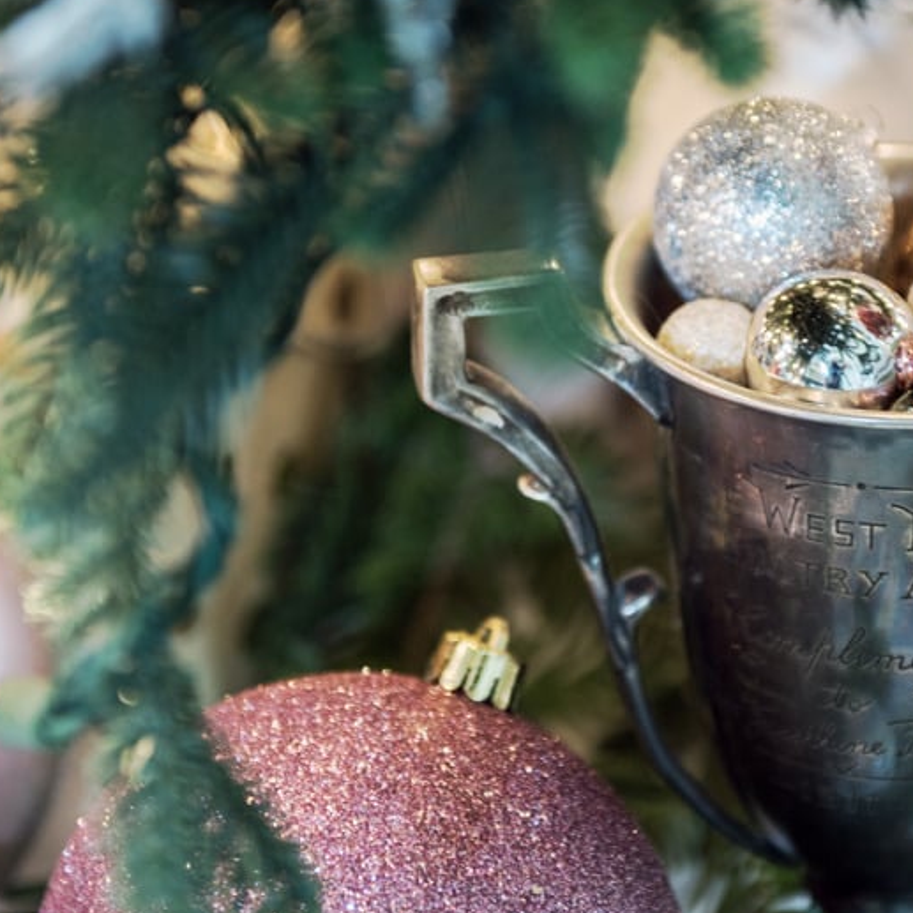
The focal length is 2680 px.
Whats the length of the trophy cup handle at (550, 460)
11.1 cm
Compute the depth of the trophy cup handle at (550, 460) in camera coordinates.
45.6 cm
